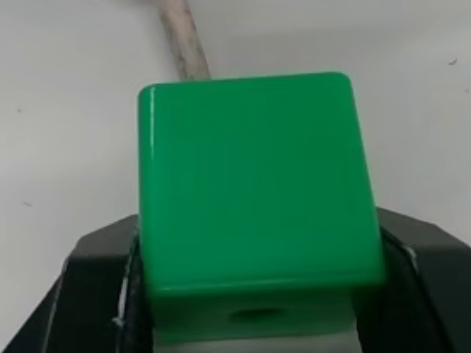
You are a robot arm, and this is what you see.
A grasp on the dark green plastic cube requires a jaw opening of about 2.8 cm.
